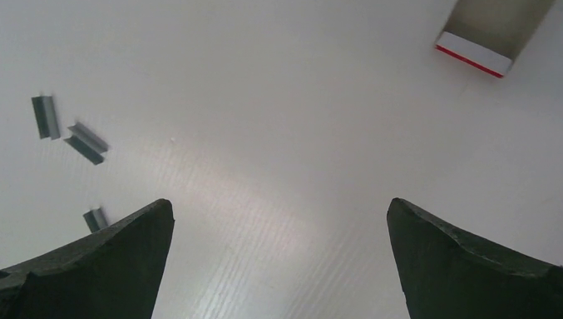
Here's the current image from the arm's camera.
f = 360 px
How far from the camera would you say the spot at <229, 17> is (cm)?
22.2
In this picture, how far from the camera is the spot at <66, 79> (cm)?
27.5
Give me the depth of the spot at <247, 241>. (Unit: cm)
26.6
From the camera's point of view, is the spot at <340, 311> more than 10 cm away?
Yes.
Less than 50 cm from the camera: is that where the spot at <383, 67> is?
Yes.
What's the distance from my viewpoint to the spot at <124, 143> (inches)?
10.8
